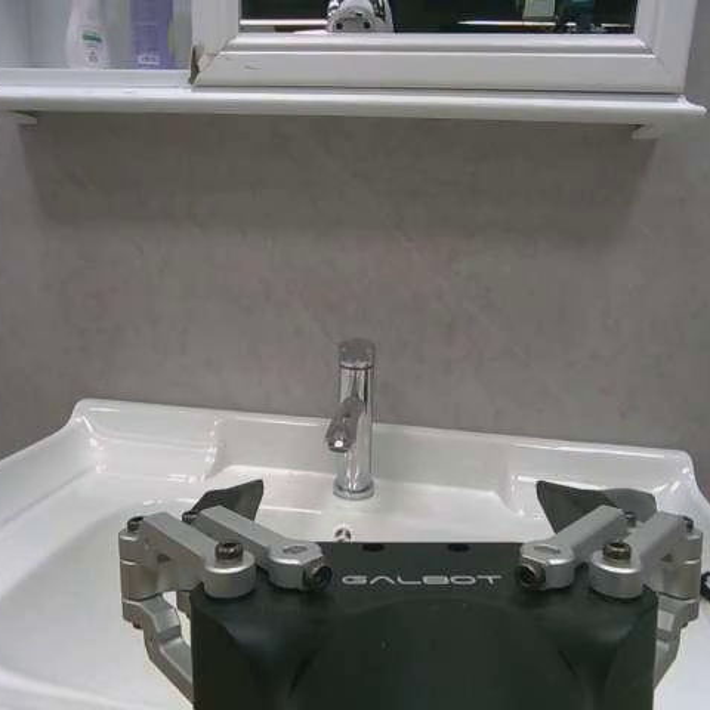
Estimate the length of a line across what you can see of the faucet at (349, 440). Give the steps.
Actual size ≈ 18.9 cm
Edges: (349, 499), (351, 340)
Size in pixels = √((351 - 349)² + (499 - 340)²) = 159 px
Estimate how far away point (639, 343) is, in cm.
65.9
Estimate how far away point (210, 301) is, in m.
0.725
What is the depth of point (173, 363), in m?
0.751
